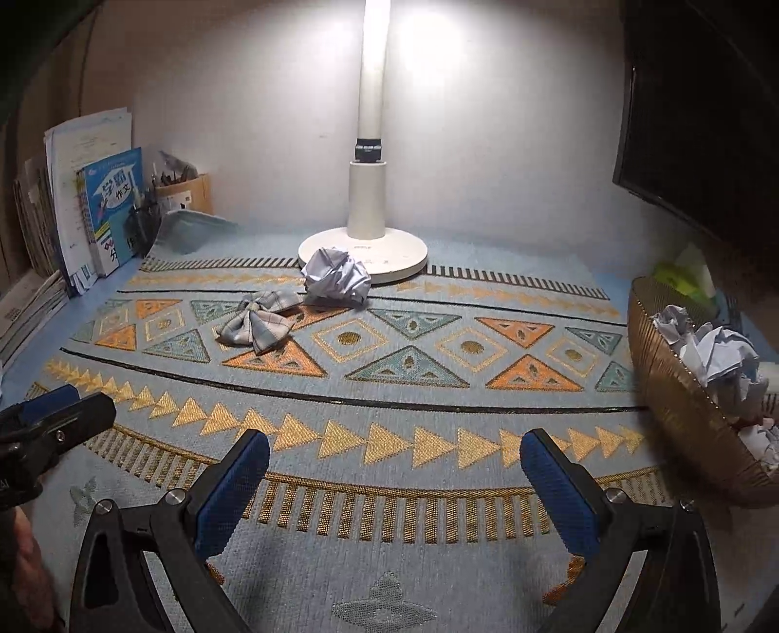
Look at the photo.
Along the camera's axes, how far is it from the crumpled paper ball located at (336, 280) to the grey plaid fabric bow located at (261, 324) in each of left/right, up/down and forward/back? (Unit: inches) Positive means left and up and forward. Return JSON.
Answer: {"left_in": 2.2, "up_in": -1.5, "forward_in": -1.2}
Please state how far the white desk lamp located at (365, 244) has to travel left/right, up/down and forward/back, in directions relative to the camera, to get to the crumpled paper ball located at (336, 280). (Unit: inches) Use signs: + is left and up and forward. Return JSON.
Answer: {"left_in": 0.6, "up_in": -2.7, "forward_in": -4.0}
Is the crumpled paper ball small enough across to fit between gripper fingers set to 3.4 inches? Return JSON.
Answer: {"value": true}
